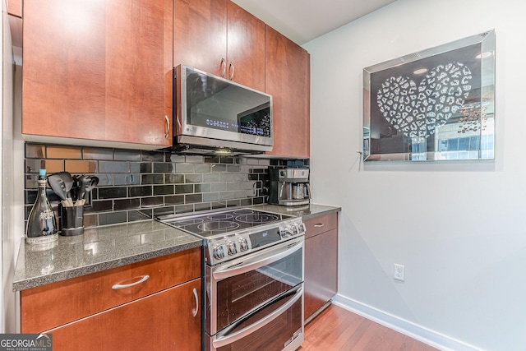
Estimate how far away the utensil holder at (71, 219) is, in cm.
126.8
